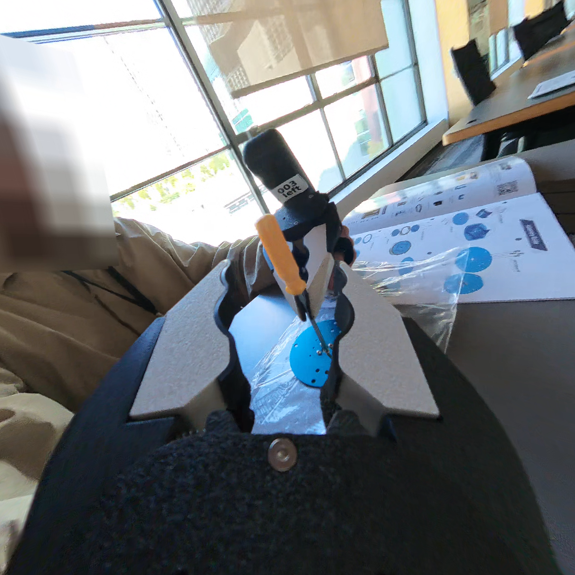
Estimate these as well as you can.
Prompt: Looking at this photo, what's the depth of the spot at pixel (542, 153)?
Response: 412 mm

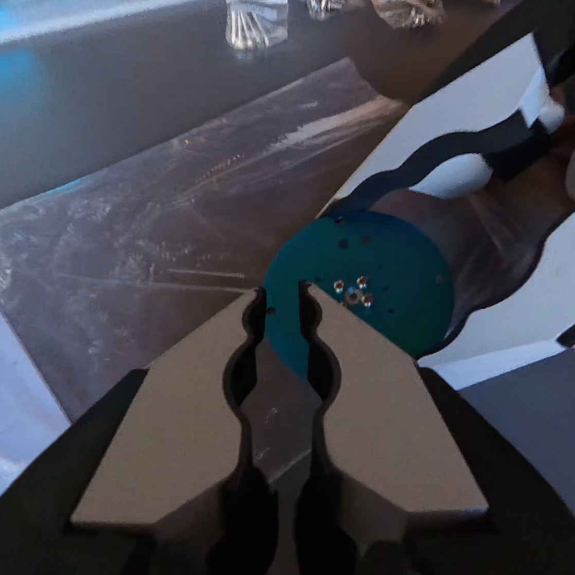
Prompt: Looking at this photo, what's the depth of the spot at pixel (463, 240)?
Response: 205 mm

